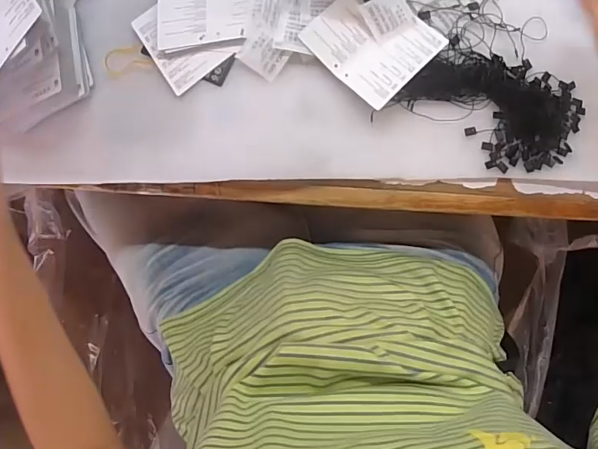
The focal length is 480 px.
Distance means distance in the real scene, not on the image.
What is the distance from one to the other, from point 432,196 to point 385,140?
0.216 ft

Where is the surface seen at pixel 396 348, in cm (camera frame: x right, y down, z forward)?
(6.8, 9.1, 33.6)

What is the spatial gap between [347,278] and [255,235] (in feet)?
0.459

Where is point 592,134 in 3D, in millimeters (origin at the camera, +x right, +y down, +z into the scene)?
(275, -86, 386)

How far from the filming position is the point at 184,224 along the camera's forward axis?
51.1cm

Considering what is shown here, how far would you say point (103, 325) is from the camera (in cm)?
72.7

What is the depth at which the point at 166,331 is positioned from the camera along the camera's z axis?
0.450 m

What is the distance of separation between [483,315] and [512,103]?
204mm

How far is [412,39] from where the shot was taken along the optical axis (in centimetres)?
38.3

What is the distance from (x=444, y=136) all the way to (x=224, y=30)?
8.49 inches

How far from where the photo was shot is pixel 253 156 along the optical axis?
1.347 ft

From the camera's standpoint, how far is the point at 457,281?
0.432m

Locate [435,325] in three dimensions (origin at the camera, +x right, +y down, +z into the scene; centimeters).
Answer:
(11.0, 8.4, 37.8)

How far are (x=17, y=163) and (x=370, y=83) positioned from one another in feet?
1.170

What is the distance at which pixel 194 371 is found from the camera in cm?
39.4

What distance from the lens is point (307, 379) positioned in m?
0.333

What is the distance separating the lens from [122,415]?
0.783 metres
